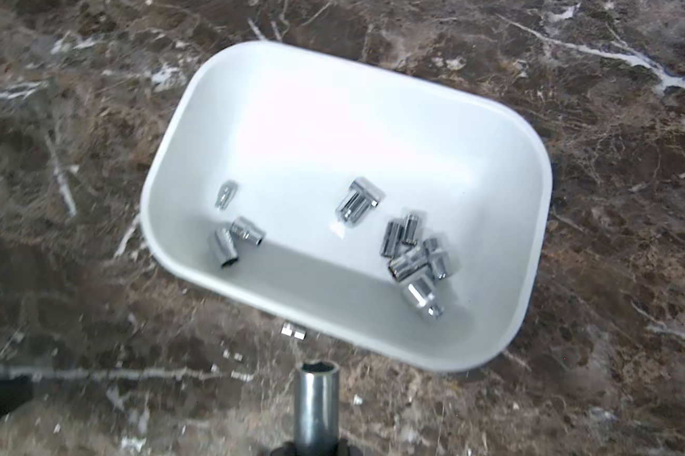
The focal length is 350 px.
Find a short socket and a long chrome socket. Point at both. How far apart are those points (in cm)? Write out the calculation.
Short socket: pixel (219, 240), depth ≈ 27.3 cm
Long chrome socket: pixel (418, 284), depth ≈ 25.2 cm
Offset in the image plane ≈ 15.0 cm
Depth offset = 27.3 - 25.2 = 2.1 cm
Total distance = sqrt(offset in the image plane^2 + depth offset^2) = sqrt(15.0^2 + 2.1^2) = 15.1 cm
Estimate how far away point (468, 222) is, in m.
0.269
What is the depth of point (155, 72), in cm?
33.2
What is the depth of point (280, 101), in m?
0.296
